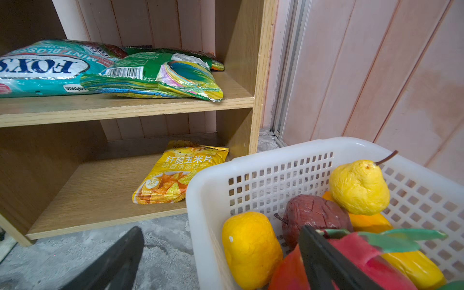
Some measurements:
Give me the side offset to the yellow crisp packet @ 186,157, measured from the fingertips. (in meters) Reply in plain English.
0.061 m left.

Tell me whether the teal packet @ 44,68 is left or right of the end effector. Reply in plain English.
Should be left.

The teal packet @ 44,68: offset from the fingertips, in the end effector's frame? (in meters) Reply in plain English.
The fingertips will meet the teal packet @ 44,68 after a gripper-frame move of 0.184 m left, 0.076 m up and 0.126 m forward.

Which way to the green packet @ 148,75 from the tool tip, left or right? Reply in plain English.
Left, as far as I can tell.

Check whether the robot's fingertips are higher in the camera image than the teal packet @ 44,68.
Nope.

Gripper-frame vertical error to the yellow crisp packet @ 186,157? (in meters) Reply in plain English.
You'd move 0.073 m down.

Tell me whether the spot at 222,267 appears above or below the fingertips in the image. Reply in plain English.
In the image, the spot at 222,267 is below the fingertips.

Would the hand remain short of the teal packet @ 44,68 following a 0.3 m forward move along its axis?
Nope

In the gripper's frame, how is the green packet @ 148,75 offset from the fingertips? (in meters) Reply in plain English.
It's 0.070 m left, 0.071 m up and 0.113 m forward in the gripper's frame.

